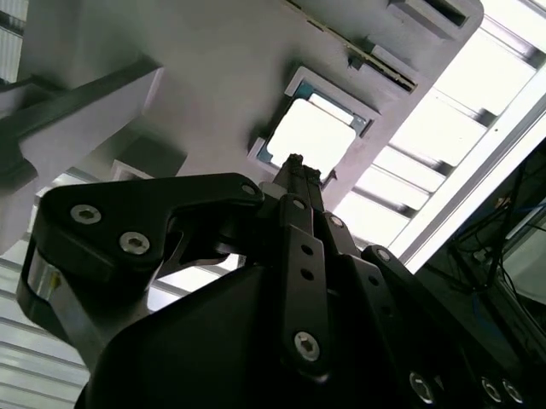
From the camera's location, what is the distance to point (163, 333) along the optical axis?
0.197 ft

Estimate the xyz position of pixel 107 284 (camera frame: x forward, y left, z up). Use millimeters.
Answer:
(68, 33, -17)

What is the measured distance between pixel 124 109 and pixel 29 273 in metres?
0.116

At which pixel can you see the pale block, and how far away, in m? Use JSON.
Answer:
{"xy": [312, 136], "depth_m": 0.200}

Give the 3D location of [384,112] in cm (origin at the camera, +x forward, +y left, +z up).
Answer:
(20.6, -6.9, 5.5)

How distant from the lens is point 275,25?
0.605 ft

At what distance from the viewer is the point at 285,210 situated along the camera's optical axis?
11.1 centimetres

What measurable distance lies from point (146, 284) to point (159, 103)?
0.532ft

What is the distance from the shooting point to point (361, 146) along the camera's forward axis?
21.8 centimetres

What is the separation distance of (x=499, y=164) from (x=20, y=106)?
0.302m

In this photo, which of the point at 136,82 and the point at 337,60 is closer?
the point at 136,82

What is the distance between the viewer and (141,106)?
0.199 meters

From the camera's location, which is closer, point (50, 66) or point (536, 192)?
point (50, 66)

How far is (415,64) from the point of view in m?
0.191

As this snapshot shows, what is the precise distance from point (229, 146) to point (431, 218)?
158mm

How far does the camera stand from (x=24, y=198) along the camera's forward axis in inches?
3.54

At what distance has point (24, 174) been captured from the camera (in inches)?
3.46

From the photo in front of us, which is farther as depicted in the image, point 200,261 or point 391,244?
point 391,244
